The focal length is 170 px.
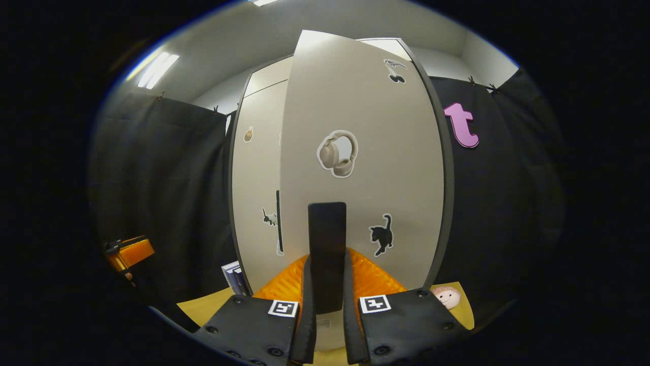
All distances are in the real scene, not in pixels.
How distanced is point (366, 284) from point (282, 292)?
0.174 feet

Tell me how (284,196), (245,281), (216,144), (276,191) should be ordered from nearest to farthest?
(284,196) < (276,191) < (245,281) < (216,144)

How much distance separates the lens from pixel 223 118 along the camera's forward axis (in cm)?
106.8

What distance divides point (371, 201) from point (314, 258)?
108 millimetres

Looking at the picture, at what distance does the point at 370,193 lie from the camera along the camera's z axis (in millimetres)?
196

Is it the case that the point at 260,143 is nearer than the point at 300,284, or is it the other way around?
the point at 300,284

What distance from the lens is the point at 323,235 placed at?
0.439 feet

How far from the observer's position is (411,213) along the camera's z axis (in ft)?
0.693

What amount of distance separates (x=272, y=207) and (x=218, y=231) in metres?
0.855

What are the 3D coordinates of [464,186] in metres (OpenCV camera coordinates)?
(0.686, -0.003, 0.593)

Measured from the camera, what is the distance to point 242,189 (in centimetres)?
41.3

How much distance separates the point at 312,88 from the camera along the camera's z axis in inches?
7.42

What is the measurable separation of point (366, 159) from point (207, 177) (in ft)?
3.709

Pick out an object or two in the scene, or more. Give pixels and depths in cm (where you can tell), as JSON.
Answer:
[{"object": "round face sticker", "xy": [447, 296]}, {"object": "black cat sticker", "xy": [382, 235]}, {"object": "headphone sticker", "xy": [337, 154], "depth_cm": 18.9}]

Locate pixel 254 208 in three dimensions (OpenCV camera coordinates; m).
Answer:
(-0.191, 0.064, 0.400)

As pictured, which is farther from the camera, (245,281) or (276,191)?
(245,281)

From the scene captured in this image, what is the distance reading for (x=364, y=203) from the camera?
0.637ft

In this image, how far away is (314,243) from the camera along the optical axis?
0.132 metres
